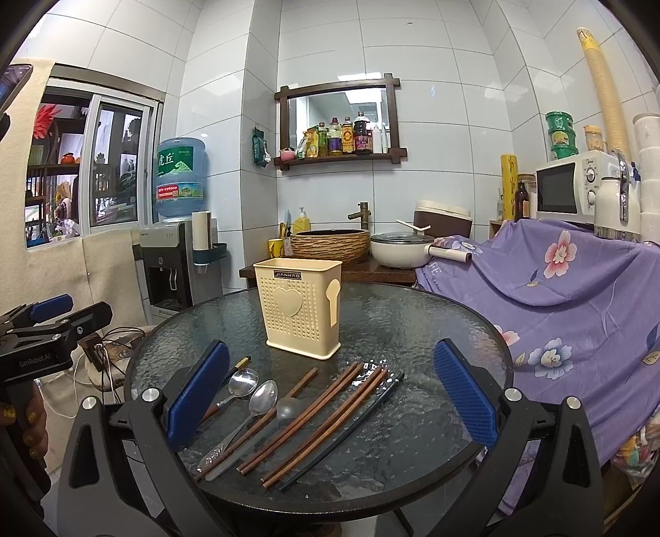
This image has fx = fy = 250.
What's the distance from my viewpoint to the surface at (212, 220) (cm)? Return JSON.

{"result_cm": 118.2}

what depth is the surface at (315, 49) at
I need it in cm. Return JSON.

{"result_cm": 125.3}

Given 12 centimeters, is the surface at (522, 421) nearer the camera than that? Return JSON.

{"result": true}

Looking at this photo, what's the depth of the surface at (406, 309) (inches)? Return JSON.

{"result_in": 24.3}

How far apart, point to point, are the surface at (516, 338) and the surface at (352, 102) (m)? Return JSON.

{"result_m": 1.463}

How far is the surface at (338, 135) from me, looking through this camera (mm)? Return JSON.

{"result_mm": 1295}

